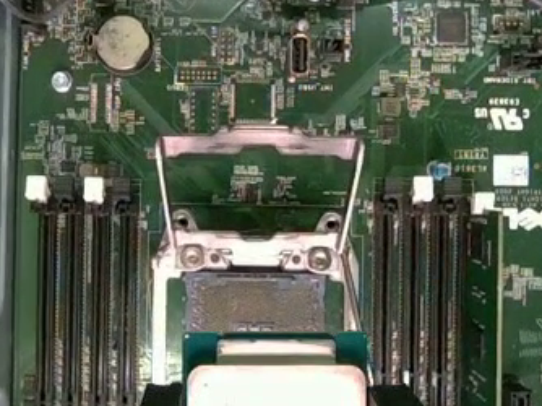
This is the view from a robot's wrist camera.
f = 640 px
Depth to the surface at <513, 288>, please. Answer in a sentence.
The distance between the camera and the surface at <513, 288> comes out to 24.6 cm.
Work out how far the surface at <292, 244> is from the camera's viewpoint. Answer in a sentence.
In camera coordinates, the surface at <292, 244> has a depth of 23.5 cm.
What is the distance between the camera and the surface at <427, 296>? Answer in a sentence.
Along the camera's viewing axis, the surface at <427, 296> is 24.1 cm out.
60 cm: is the surface at <451, 246> farther than that from the camera? Yes or no?
no
Say the depth of the surface at <414, 336>. Answer in a sentence.
The surface at <414, 336> has a depth from the camera of 24.2 cm.
Give the 3D distance separating the surface at <414, 336> and the surface at <526, 309>. Answer in a sentence.
In the real scene, the surface at <414, 336> and the surface at <526, 309> are separated by 4.3 cm, point to point.
